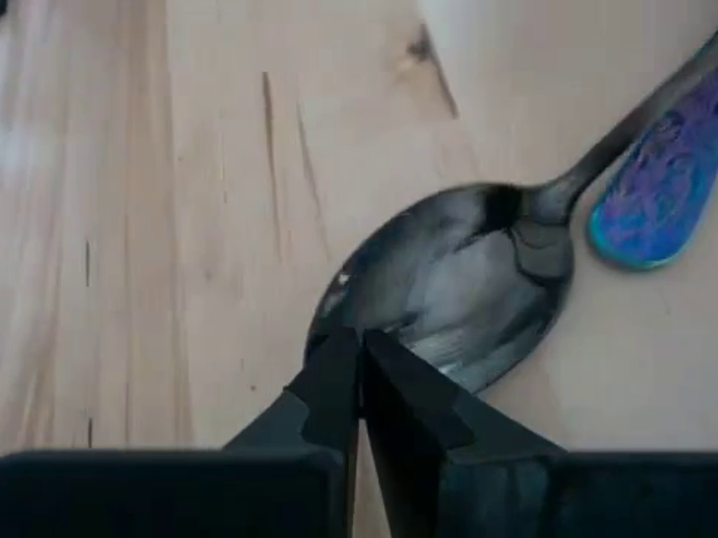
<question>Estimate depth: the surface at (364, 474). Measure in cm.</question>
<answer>11.0</answer>
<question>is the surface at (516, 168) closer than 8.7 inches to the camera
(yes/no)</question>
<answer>yes</answer>
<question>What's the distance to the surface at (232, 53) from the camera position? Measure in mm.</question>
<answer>165</answer>
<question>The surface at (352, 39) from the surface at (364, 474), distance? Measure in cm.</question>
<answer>12.8</answer>
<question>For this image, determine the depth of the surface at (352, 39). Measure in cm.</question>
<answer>15.5</answer>
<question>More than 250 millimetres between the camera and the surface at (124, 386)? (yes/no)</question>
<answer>no</answer>
